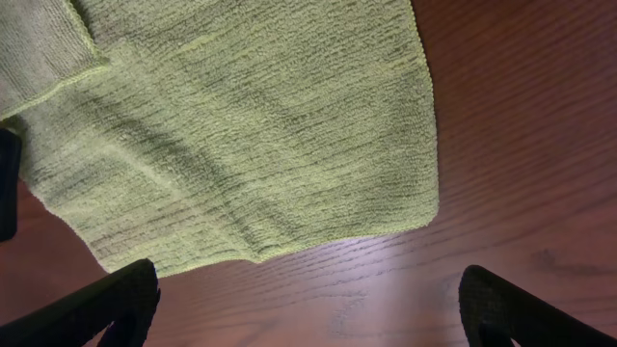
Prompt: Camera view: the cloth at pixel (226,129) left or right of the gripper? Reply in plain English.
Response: The answer is left.

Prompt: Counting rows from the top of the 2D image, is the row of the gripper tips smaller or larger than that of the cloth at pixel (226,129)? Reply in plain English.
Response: The row number is larger for the gripper tips.

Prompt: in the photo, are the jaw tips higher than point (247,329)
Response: Yes.

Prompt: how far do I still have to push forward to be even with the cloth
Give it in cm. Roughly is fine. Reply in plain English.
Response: Still 12 cm.

